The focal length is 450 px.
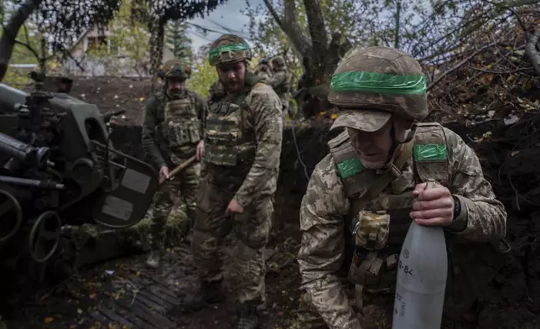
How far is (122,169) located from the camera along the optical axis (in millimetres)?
4625

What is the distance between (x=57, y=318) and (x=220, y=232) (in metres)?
1.73

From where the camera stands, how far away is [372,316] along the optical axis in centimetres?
227

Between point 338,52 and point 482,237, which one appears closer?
point 482,237

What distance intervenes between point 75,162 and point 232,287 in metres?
1.97

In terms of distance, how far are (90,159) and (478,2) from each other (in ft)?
12.2

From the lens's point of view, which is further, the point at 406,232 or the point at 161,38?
the point at 161,38

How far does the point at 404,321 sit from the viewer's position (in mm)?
1668

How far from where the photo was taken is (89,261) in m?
5.41

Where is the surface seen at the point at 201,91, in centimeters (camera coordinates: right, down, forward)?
(-204, -219, 1349)

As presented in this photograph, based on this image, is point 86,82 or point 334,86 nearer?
point 334,86

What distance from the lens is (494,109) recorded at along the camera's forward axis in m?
3.46

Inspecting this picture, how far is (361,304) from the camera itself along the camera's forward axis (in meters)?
2.09

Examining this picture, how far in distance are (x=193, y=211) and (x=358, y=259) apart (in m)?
4.52

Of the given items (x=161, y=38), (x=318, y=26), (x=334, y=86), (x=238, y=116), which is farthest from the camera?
(x=161, y=38)

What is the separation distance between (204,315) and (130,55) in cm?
1309

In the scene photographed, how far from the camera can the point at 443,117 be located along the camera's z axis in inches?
159

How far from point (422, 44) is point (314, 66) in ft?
5.88

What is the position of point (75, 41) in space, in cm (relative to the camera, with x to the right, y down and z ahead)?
(-244, -154, 568)

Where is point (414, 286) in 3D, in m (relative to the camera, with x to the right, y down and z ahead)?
(0.53, 0.45, 1.65)

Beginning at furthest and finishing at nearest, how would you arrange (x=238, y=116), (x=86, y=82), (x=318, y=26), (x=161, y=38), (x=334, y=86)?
(x=86, y=82), (x=161, y=38), (x=318, y=26), (x=238, y=116), (x=334, y=86)

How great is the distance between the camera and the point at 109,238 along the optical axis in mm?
5633

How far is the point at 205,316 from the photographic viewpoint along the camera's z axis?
169 inches
